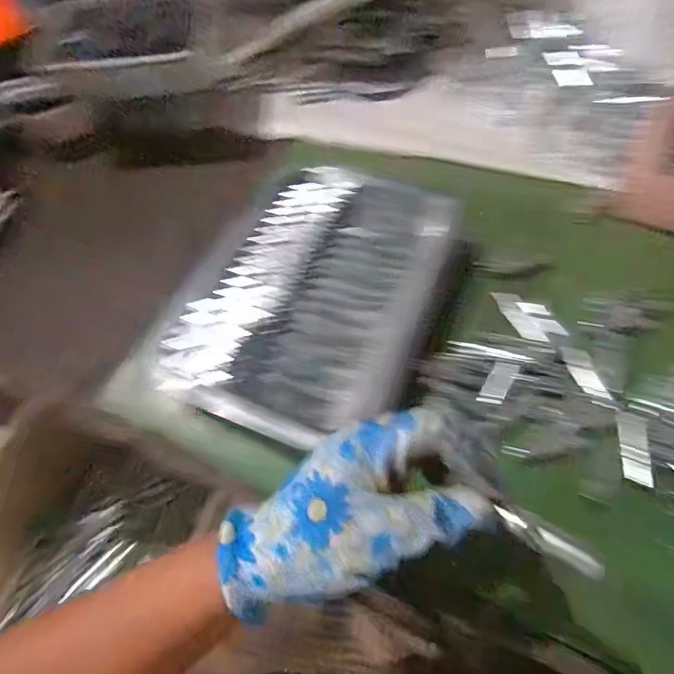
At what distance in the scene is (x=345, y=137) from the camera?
546 millimetres

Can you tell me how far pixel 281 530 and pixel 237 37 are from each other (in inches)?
21.21

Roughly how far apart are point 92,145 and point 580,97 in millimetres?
545

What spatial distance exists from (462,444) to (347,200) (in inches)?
11.57

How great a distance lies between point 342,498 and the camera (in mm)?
199

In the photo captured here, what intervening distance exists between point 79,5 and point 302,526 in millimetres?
571

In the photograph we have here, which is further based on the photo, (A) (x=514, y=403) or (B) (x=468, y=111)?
(B) (x=468, y=111)

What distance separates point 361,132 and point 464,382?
13.68 inches

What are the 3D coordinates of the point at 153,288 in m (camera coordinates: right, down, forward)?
(-0.242, -0.064, 0.602)

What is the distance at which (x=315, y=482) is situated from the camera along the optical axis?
20.5 cm

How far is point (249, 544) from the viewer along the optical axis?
21.0cm

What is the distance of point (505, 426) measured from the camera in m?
0.337

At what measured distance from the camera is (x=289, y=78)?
0.552 metres

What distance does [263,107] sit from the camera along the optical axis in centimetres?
54.7

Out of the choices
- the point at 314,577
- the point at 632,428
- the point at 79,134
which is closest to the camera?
the point at 314,577

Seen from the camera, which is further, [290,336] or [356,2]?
[356,2]

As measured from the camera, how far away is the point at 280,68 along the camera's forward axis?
21.51 inches

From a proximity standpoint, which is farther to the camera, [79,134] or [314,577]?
[79,134]

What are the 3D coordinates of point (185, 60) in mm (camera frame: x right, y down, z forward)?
(-168, -307, 507)

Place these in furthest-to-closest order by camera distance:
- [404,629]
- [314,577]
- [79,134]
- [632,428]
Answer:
1. [79,134]
2. [404,629]
3. [632,428]
4. [314,577]

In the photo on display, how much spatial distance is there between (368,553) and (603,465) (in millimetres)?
218

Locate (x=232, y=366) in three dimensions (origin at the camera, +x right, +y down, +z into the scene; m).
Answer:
(-0.080, 0.022, 0.349)

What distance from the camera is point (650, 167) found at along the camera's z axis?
0.427 m
